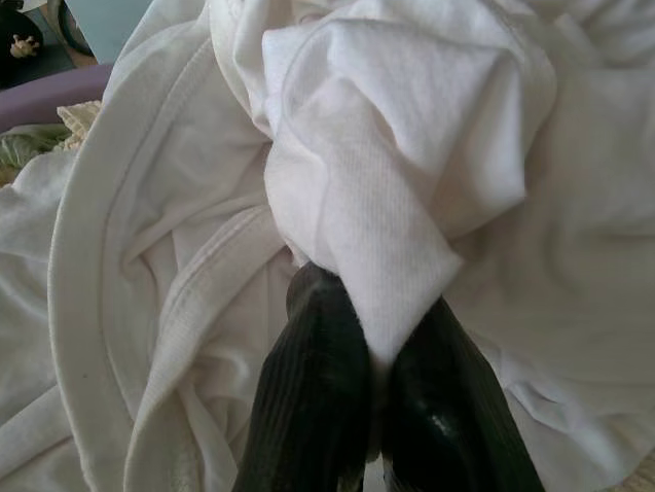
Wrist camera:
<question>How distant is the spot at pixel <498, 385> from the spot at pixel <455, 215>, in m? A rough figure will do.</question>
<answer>0.03 metres</answer>
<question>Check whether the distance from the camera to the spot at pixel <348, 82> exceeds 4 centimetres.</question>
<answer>yes</answer>
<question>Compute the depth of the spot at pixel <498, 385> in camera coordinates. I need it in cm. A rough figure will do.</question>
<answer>6 centimetres</answer>
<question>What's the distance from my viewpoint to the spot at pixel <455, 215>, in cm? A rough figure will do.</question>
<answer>8 centimetres</answer>
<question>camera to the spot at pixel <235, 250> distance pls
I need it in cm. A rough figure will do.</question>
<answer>10 centimetres</answer>
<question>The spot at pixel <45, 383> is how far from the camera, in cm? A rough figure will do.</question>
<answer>12 centimetres</answer>
